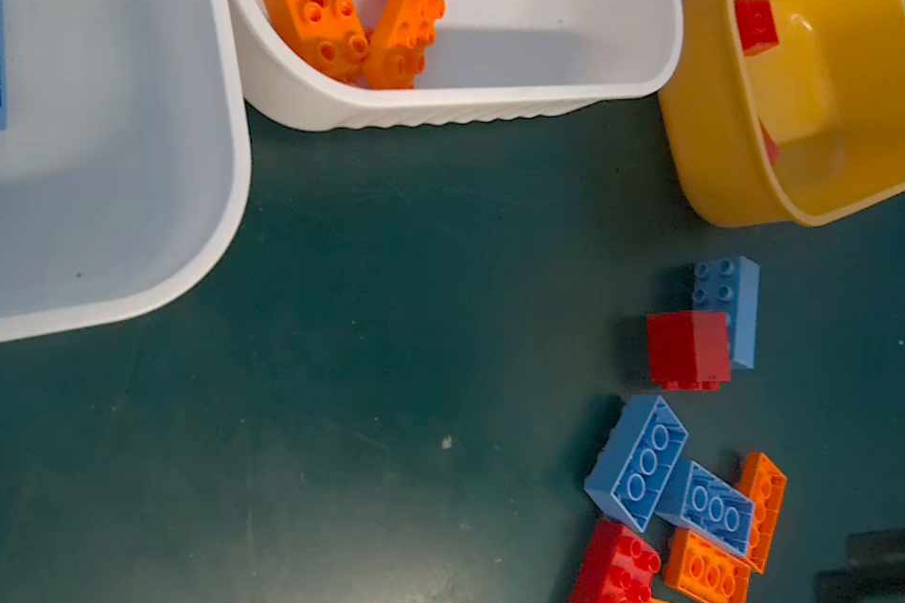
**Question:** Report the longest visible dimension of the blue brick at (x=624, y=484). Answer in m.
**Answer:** 0.067 meters

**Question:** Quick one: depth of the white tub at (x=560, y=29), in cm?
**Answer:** 36.9 centimeters

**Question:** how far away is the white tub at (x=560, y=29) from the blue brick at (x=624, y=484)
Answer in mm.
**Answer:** 239 millimeters

